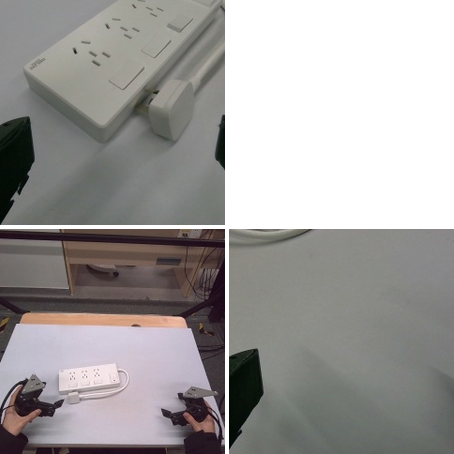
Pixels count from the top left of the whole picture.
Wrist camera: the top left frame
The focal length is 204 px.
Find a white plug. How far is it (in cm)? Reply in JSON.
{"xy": [172, 108], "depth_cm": 13.3}
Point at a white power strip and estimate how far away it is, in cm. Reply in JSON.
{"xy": [106, 61], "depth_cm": 16.7}
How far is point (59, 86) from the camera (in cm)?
15.3
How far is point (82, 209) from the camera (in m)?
0.131
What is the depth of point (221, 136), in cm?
8.7
